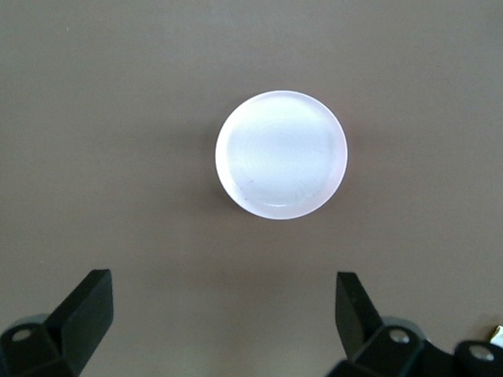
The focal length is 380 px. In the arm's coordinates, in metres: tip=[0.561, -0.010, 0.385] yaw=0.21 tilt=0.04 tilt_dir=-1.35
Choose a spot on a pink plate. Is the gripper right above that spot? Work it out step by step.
Pink plate: pixel (282, 156)
Where the gripper would land: (242, 141)
Gap right in the picture ≈ 0.056 m
Gap up in the picture ≈ -0.021 m
Picture right, in the arm's axes = (cos(yaw), sin(yaw)) = (cos(0.21), sin(0.21)) = (0.978, 0.208)
Picture up, in the arm's axes = (-sin(yaw), cos(yaw)) = (-0.208, 0.978)
Move = gap right · picture right + gap up · picture up = 0.056 · (0.978, 0.208) + (-0.021) · (-0.208, 0.978) = (0.059, -0.009) m
Target = tip + move = (0.561, -0.010) + (0.059, -0.009) = (0.620, -0.019) m
Distance to move = √(0.059² + (-0.009)²) = 0.060 m
Lined up (within 0.02 m)? 0.060 ≥ 0.02, so no
